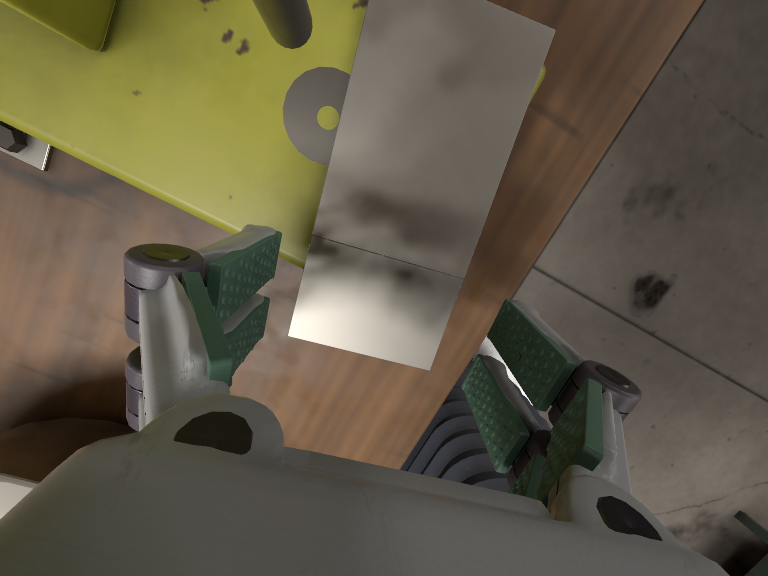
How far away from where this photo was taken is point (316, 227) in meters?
0.143

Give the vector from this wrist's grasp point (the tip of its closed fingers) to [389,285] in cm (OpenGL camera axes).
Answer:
(0.4, 1.7, -2.5)

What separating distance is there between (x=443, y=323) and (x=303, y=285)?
0.249 ft

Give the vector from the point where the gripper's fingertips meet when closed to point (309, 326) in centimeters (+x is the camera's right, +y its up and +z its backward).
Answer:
(-3.8, -0.5, -2.8)

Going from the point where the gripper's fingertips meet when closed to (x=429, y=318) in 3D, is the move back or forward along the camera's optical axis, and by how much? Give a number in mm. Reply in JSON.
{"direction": "forward", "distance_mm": 31}

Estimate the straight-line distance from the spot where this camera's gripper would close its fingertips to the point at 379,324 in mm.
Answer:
30

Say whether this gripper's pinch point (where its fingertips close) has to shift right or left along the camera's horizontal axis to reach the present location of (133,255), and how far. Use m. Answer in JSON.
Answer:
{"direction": "left", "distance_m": 0.055}

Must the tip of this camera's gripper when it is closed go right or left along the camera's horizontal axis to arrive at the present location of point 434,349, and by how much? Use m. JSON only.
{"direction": "right", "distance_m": 0.029}

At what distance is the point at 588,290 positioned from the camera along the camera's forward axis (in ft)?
3.810

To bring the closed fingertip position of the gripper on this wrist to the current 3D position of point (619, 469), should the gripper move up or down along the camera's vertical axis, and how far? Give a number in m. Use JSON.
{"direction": "down", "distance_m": 0.020}

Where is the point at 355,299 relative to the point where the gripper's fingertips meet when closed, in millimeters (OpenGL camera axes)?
(-14, 10, -26)

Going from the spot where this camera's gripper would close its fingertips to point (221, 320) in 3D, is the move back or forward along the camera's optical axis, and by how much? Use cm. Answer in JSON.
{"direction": "back", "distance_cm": 4.2}

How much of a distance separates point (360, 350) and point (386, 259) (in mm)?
51

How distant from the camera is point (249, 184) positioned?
0.460 ft

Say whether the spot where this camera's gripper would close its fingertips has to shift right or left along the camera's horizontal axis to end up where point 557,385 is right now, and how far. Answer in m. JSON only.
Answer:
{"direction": "right", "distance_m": 0.055}

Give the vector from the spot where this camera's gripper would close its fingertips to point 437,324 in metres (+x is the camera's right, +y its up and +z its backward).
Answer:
(0.030, -0.004, -0.032)

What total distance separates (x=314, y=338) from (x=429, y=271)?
0.229 feet

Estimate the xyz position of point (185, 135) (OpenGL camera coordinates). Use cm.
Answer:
(-8.9, 6.8, -13.3)

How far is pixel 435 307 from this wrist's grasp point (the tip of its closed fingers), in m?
0.041

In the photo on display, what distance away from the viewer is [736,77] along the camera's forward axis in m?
1.001
